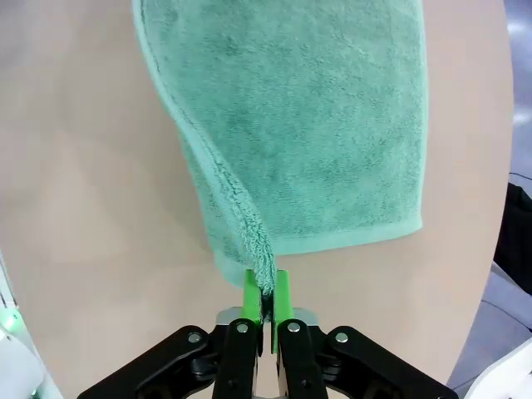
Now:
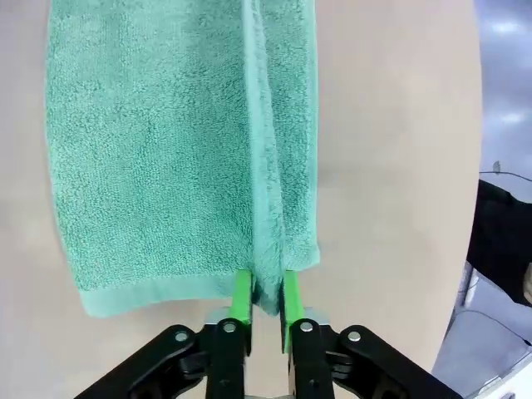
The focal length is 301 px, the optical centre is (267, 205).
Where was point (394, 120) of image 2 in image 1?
[465, 134]
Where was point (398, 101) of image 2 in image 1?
[467, 122]
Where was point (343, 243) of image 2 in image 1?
[433, 215]
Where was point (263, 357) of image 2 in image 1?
[376, 301]
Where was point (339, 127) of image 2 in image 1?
[437, 138]
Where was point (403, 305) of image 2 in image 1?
[462, 263]
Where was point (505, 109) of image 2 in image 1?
[514, 111]
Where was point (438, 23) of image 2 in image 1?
[490, 66]
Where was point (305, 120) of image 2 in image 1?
[421, 133]
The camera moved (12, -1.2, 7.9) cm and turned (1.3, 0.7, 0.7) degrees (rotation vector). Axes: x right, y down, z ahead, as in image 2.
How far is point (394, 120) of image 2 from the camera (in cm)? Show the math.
Match in image 1: (465, 134)
Lens distortion: too large to triangulate
Depth by eye ≈ 19.9 cm
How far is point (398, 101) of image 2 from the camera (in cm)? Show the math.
Match in image 1: (467, 122)
Lens distortion: too large to triangulate
Depth by eye ≈ 19.6 cm
